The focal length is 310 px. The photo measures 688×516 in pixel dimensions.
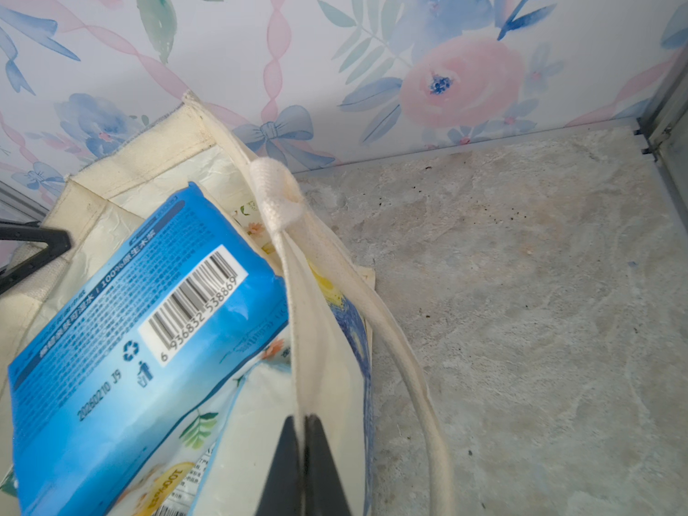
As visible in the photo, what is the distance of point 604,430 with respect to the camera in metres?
0.310

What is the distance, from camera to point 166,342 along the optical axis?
0.428 ft

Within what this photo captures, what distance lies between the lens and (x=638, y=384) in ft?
1.049

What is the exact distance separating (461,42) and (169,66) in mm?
379

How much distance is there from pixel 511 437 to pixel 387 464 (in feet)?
0.408

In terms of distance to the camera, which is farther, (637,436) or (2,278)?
(637,436)

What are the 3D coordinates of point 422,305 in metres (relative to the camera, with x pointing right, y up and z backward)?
(0.093, -0.056, -0.394)

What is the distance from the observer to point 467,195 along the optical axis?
44.5 cm

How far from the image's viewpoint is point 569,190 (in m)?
0.415

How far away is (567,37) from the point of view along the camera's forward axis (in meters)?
0.379

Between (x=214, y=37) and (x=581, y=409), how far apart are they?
55.4 centimetres

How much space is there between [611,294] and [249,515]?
1.320 ft

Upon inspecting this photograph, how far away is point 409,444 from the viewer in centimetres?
33.6

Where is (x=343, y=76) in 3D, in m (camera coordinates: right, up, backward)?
(-0.004, 0.225, -0.414)

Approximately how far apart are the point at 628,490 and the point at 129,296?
1.347 ft

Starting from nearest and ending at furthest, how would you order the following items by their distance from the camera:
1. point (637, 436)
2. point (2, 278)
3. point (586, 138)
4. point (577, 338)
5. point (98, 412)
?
point (98, 412) < point (2, 278) < point (637, 436) < point (577, 338) < point (586, 138)

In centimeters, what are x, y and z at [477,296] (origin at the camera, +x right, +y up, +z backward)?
(15.4, -4.3, -38.5)

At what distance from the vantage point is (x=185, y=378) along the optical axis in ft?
0.417

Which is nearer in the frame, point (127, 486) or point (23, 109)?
point (127, 486)

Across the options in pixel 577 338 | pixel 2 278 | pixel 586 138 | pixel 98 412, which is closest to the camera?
pixel 98 412

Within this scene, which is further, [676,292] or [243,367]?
[676,292]

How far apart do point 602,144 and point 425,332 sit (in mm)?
316

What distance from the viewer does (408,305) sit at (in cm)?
39.8
